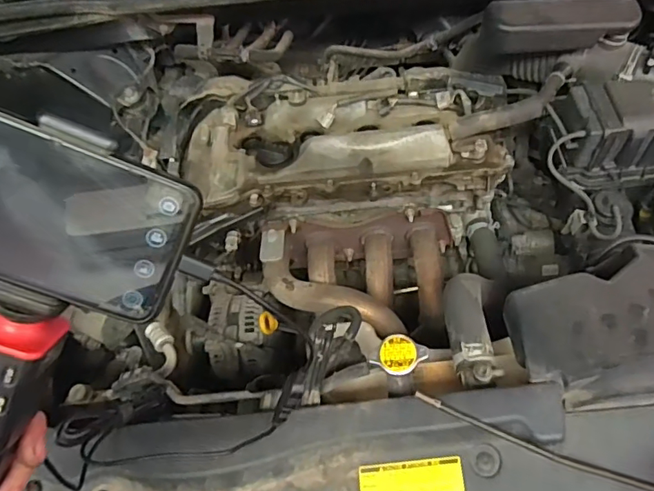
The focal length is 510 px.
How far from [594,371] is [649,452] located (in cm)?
8.9

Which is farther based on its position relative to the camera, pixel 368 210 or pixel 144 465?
pixel 368 210

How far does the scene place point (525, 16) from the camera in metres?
0.709

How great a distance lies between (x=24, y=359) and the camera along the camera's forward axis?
25.2 cm

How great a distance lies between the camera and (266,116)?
0.898m

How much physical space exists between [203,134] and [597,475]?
0.716 m

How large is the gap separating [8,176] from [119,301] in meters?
0.073

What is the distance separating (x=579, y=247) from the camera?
733 millimetres

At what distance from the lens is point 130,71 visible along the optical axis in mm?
870

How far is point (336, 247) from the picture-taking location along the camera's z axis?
2.985ft

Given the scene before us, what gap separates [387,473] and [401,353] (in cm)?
11.2

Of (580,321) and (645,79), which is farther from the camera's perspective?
(645,79)

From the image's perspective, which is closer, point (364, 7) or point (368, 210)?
point (368, 210)

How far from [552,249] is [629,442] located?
0.539 metres

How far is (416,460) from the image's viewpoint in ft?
1.609

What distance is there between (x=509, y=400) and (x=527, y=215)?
28.19 inches

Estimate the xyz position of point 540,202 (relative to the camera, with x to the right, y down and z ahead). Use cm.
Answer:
(45.3, -9.2, 102.6)

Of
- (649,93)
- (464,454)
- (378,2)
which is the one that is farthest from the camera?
(378,2)

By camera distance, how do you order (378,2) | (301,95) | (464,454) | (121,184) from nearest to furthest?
(121,184), (464,454), (301,95), (378,2)

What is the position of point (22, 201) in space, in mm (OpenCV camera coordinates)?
(-136, -20, 242)

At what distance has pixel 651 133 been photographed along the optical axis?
69.3 cm

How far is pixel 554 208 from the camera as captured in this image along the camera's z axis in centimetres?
101.6

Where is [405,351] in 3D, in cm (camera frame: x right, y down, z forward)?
(8.3, 10.9, 52.4)
